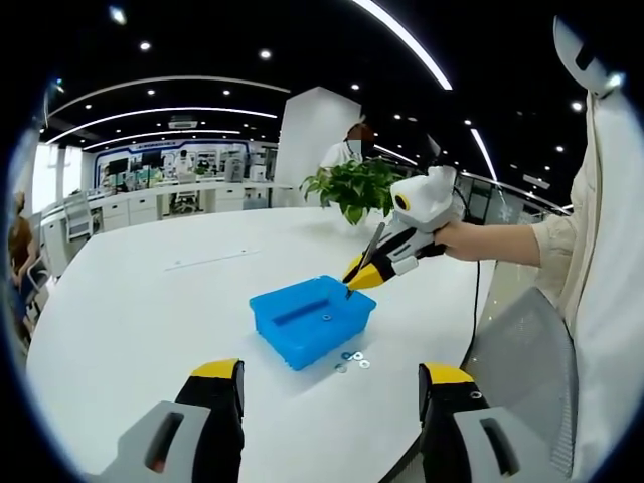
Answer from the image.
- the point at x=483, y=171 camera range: 385.0 cm
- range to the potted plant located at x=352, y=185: 73.7 cm
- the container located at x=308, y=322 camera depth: 34.2 cm
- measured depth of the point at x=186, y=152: 388.3 cm
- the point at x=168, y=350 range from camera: 21.6 cm
